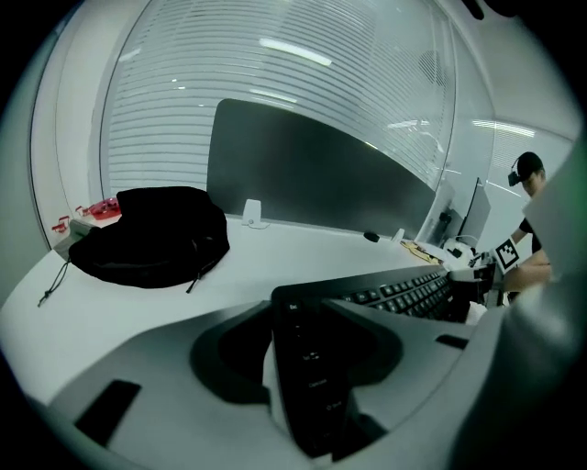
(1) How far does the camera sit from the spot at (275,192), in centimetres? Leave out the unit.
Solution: 28.7
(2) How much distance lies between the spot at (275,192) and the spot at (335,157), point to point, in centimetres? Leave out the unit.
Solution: 15.1
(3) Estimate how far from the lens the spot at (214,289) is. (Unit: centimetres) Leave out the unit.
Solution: 14.5
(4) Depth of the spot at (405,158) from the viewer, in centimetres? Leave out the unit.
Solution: 36.4
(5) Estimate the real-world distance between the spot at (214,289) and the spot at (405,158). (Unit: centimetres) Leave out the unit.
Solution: 61.8
